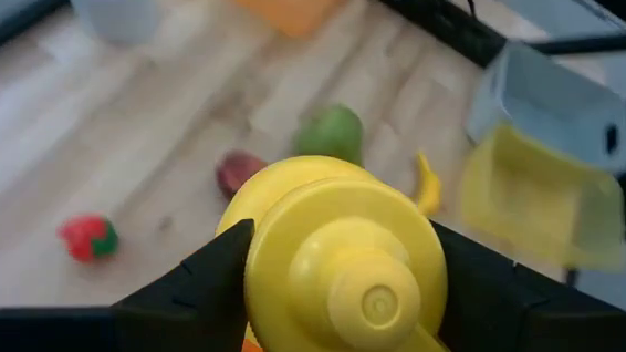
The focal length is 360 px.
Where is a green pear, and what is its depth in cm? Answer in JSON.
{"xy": [329, 136], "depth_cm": 39.2}
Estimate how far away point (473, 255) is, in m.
0.078
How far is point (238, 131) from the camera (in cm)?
43.8
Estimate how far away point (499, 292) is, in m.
0.065
